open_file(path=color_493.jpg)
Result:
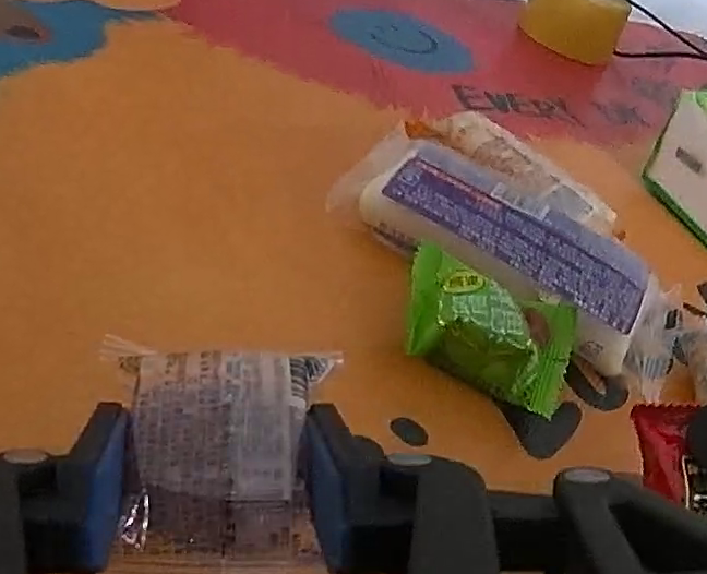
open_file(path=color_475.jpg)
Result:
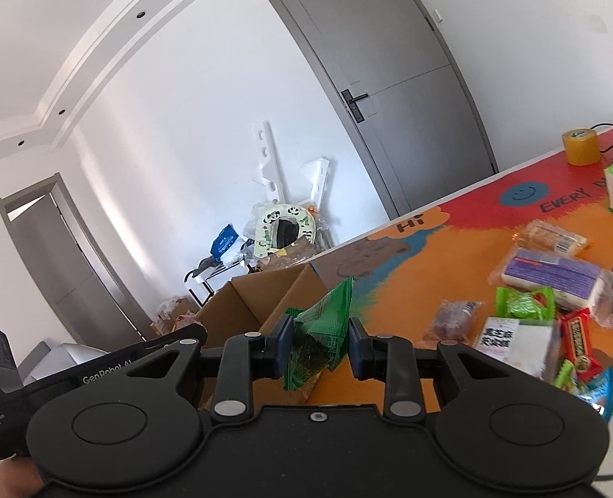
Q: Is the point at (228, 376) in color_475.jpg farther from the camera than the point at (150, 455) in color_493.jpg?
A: No
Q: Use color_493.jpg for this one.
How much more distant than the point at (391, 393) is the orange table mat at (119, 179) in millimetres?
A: Approx. 40 mm
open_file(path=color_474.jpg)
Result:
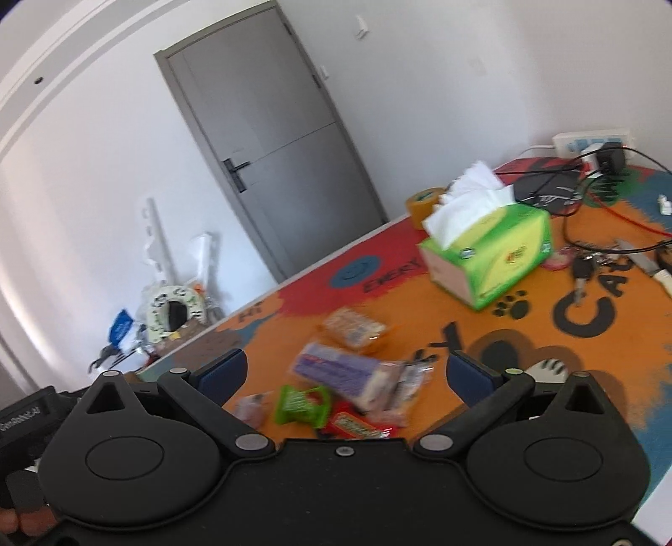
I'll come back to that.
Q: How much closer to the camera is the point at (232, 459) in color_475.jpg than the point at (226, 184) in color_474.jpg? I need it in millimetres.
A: 1730 mm
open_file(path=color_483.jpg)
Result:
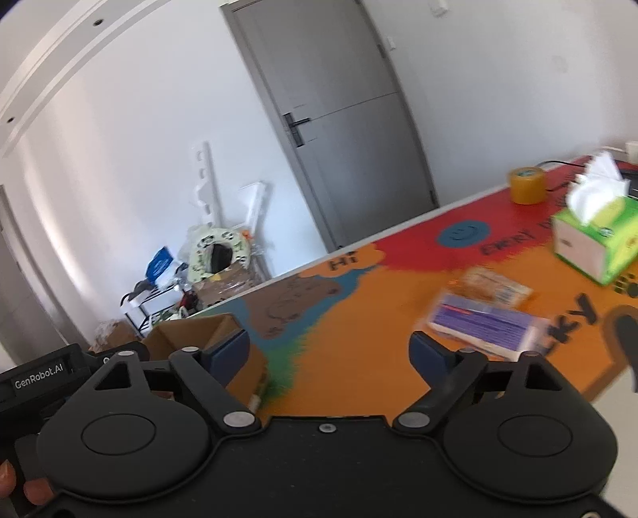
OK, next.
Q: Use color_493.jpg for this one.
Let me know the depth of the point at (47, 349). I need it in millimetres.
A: Approx. 218 mm
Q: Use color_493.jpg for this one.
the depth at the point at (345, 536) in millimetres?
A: Approx. 104 mm
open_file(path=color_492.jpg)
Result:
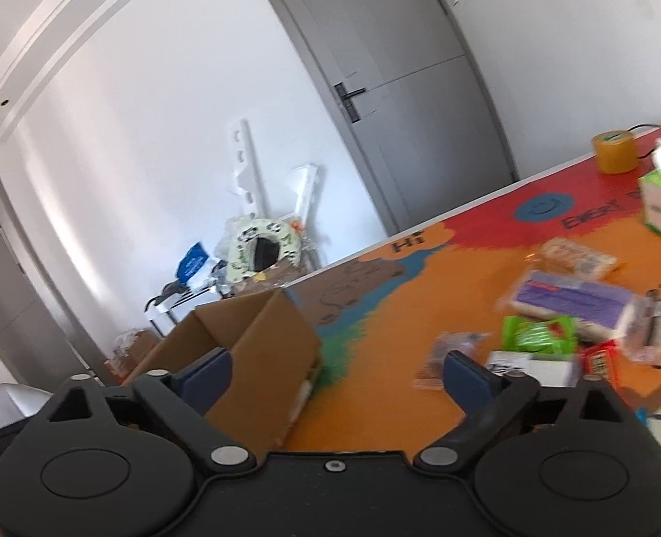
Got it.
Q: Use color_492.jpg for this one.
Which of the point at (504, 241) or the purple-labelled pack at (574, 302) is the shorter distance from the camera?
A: The purple-labelled pack at (574, 302)
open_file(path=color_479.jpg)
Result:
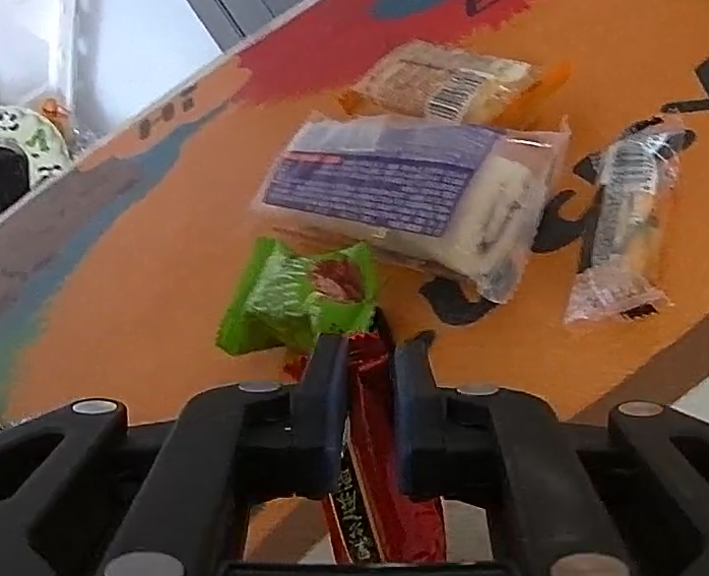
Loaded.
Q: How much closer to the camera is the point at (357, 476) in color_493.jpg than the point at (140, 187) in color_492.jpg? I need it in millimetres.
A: 1875 mm
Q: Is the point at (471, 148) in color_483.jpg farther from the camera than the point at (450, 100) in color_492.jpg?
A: No
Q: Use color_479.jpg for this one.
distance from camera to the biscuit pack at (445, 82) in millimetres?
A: Approx. 282 mm
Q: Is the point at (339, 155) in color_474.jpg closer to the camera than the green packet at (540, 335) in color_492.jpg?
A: No
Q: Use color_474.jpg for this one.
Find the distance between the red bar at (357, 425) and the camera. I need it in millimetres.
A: Approx. 236 mm
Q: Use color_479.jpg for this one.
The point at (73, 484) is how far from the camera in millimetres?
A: Approx. 77 mm
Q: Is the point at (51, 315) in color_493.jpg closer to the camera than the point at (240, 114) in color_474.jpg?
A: Yes
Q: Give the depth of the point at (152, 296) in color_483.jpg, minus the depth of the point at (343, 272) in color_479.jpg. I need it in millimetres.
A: 1661 mm
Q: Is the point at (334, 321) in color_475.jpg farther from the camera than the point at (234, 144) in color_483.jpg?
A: No
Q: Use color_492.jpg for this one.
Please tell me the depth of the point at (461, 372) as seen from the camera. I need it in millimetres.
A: Approx. 110 mm
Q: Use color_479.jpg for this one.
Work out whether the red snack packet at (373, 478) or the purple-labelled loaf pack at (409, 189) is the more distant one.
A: The purple-labelled loaf pack
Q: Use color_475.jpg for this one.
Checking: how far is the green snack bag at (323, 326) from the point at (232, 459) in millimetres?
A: Approx. 87 mm
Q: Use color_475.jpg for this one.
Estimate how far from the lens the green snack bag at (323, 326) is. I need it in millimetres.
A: Approx. 127 mm
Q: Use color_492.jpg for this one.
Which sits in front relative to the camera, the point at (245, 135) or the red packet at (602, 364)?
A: The red packet at (602, 364)
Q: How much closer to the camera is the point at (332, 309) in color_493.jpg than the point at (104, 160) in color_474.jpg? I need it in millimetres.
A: 1201 mm
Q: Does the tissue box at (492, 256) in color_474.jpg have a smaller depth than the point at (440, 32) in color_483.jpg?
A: Yes
